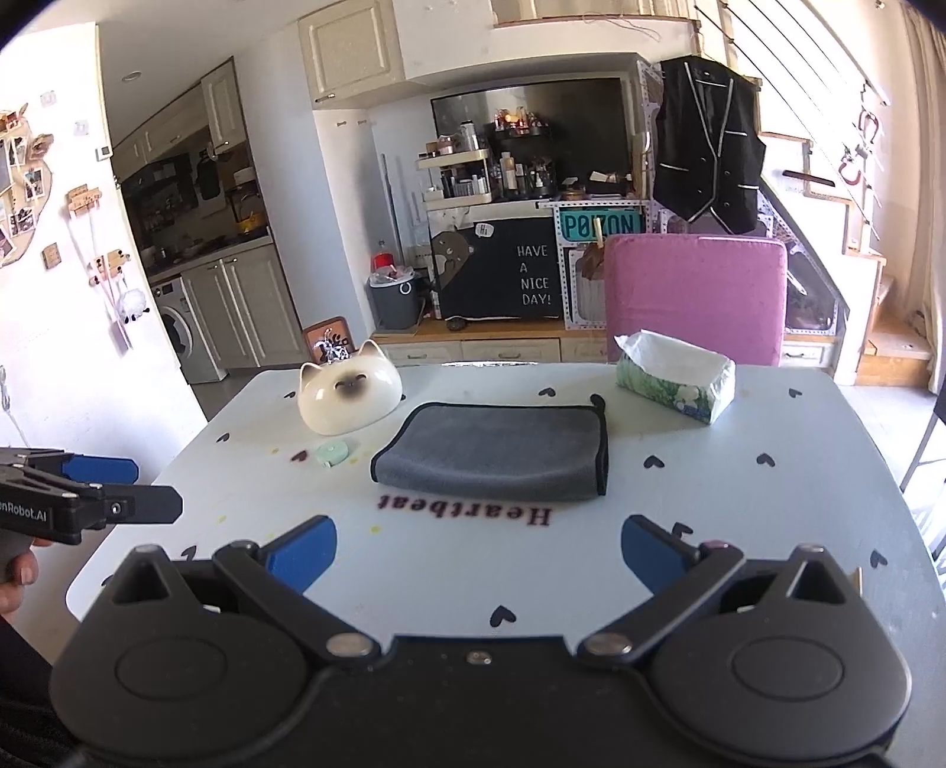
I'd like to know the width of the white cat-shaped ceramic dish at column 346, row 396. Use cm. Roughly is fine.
The white cat-shaped ceramic dish at column 346, row 396: about 11 cm.
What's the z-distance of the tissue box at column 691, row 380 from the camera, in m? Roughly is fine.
The depth is 0.55 m.
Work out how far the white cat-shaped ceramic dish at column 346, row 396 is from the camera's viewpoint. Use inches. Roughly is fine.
It's about 26 in away.
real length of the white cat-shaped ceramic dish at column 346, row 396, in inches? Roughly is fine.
around 7 in
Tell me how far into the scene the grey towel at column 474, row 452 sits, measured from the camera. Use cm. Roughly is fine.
The camera is 59 cm from the grey towel at column 474, row 452.
